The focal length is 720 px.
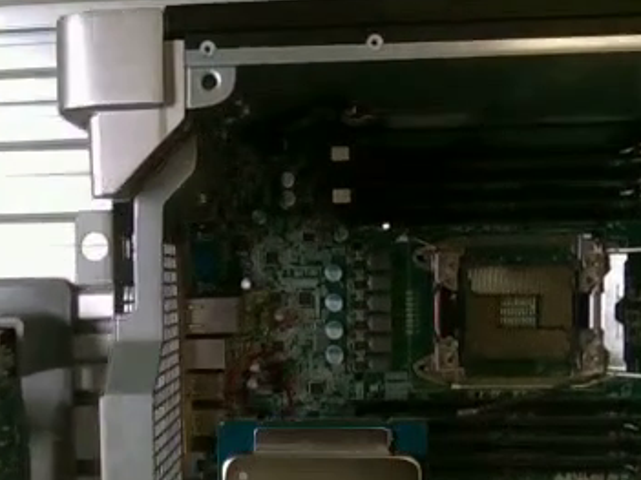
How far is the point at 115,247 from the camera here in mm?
233

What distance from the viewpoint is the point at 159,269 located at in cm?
23.2

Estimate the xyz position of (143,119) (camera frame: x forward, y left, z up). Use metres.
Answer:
(0.222, 0.055, 0.037)

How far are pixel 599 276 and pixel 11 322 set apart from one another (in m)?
0.290

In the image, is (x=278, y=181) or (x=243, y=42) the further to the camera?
(x=278, y=181)

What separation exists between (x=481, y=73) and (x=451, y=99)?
63mm

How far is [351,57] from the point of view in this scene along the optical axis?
22.2 centimetres

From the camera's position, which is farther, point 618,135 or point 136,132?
point 618,135

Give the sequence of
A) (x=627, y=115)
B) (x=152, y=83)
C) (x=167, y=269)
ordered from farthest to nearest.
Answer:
1. (x=627, y=115)
2. (x=167, y=269)
3. (x=152, y=83)

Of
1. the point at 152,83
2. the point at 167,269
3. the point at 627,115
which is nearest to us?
the point at 152,83

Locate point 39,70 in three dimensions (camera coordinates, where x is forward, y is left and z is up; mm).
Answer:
(392, 154, 93)

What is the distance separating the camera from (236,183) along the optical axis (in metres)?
0.372

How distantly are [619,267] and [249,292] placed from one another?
0.592ft

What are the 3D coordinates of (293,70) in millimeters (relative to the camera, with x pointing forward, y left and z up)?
(231, 9, 53)

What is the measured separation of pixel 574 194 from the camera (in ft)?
1.205

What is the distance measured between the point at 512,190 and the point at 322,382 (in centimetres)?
13.4

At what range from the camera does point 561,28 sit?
220 millimetres

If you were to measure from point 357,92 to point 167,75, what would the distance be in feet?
0.302

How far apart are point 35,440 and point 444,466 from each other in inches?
8.68

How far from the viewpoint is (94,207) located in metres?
0.388

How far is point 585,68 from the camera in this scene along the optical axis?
0.828 feet

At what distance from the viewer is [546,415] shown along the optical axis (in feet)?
1.185

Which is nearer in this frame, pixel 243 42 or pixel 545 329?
pixel 243 42
